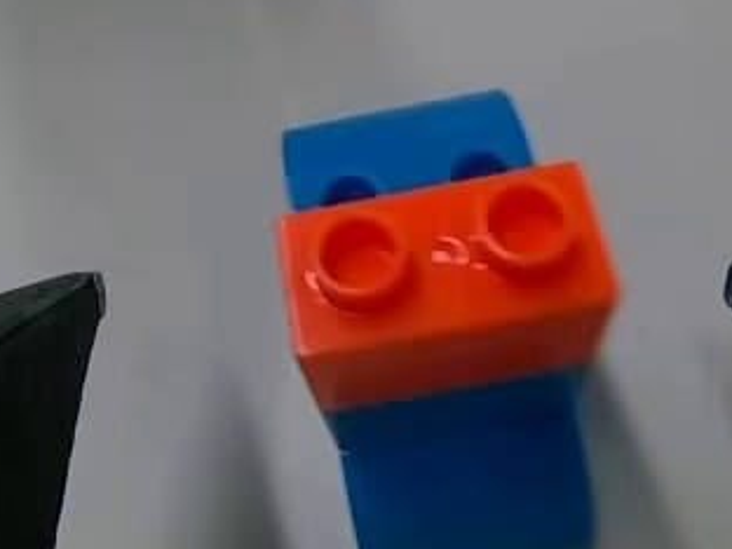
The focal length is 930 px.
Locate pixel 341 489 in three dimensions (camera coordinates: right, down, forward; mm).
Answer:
(-3, 31, 135)

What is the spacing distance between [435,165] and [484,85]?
0.06 meters

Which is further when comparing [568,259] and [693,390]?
[693,390]

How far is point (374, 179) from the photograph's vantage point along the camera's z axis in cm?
11.2

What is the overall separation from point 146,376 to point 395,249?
67 millimetres

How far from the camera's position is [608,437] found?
134 millimetres

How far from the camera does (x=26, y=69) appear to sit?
17.5cm

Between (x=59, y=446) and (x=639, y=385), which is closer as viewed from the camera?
(x=59, y=446)

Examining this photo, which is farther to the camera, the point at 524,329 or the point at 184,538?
the point at 184,538

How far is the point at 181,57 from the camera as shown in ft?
0.56

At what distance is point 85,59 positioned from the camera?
174mm

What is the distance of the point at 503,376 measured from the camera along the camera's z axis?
10.4 cm

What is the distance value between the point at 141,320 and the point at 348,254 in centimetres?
6.6

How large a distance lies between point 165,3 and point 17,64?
31 millimetres

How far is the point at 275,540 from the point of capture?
0.434ft

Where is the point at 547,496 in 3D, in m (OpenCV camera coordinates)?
(0.023, 0.028, 0.120)

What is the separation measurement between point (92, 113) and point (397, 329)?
0.10 m

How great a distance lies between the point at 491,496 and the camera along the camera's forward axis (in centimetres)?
12.0

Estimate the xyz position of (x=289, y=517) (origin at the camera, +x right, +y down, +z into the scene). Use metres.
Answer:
(-0.011, 0.035, 0.134)

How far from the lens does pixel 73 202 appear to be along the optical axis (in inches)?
6.32
